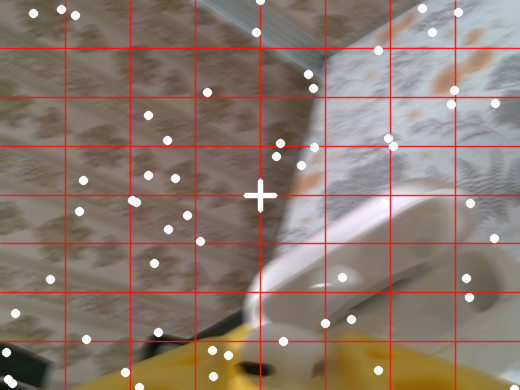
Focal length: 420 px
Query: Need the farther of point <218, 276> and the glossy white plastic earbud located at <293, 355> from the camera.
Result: Point <218, 276>, by depth.
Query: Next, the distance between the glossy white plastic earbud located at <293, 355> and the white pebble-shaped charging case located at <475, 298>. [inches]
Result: My estimate is 1.7 in.
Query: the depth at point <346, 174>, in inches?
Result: Maybe 22.8 in.
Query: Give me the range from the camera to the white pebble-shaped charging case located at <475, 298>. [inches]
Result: 3.6 in from the camera.
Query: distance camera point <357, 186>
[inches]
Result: I'd estimate 21.6 in.
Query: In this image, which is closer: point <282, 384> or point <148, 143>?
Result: Pretty sure it's point <282, 384>.
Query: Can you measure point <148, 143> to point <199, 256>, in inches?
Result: The distance is about 7.7 in.
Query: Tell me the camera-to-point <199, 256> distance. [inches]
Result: 26.8 in from the camera.
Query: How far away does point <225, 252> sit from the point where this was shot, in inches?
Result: It's 27.6 in away.
